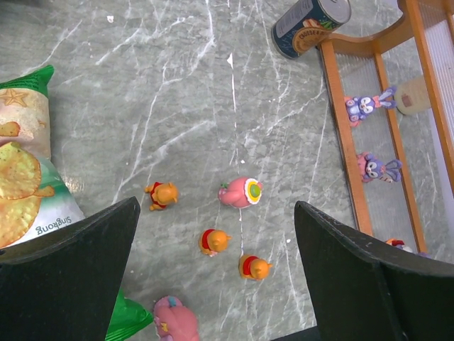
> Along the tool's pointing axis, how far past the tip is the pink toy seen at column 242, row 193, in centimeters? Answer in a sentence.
The along-axis distance from the fingertips to the pink toy seen at column 242, row 193 works out to 11.6 centimeters.
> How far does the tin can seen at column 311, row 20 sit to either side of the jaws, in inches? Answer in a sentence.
The off-center distance of the tin can seen at column 311, row 20 from the gripper centerline is 5.1 inches to the right.
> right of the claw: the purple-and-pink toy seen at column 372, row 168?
Yes.
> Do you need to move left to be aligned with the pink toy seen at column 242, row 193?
No.
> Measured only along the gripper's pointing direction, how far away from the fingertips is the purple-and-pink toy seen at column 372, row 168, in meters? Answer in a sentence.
For the fingertips to be even with the purple-and-pink toy seen at column 372, row 168, the arm must advance 0.242 meters.
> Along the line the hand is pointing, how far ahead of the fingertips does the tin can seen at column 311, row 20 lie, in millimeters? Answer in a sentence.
The remaining forward travel before the fingers are even with the tin can seen at column 311, row 20 is 361 millimeters.
